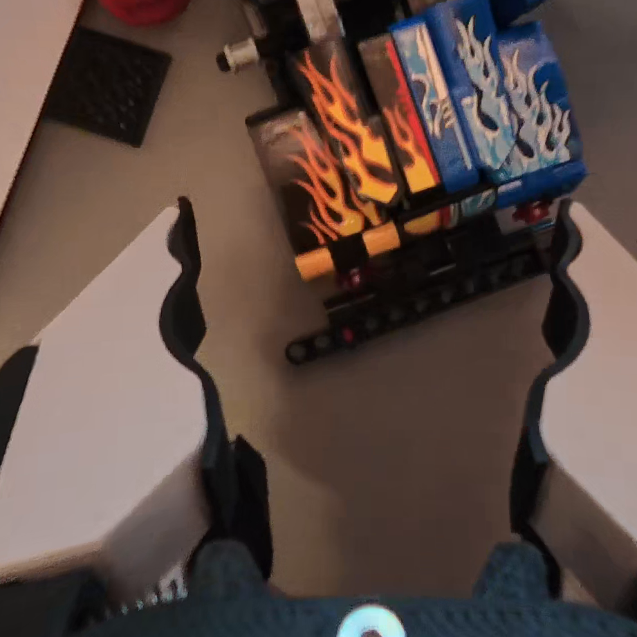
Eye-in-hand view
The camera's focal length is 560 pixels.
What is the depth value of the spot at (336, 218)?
12.6 centimetres

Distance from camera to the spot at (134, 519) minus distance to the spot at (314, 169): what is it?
-5.6 centimetres

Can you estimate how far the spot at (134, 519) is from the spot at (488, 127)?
9.8 centimetres

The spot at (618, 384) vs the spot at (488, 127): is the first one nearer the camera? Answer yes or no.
Yes

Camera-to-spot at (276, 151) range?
12.5 centimetres

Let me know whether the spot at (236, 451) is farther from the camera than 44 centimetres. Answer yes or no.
No

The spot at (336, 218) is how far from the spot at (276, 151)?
2.0 centimetres

